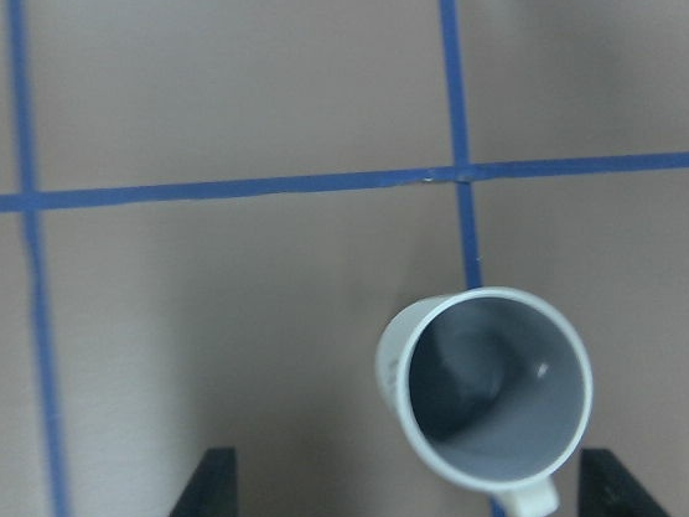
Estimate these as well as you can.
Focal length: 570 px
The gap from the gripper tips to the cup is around 18 centimeters.
